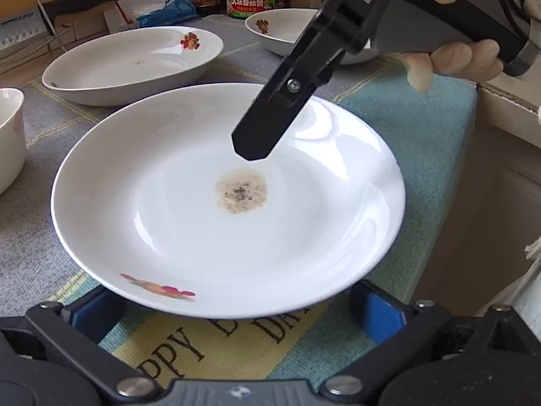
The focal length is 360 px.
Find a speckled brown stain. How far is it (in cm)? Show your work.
Pixel: (230, 207)
Edge pixels: (216, 193), (266, 188)
Apparent size = √((266 - 216)² + (193 - 188)²) = 50 px
Actual size ≈ 2.8 cm
Distance = focal length × actual size / apparent size = 360 × 2.8 / 50 = 20.2 cm
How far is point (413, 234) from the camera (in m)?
0.177
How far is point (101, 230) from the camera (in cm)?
16.1
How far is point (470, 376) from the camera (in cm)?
5.3
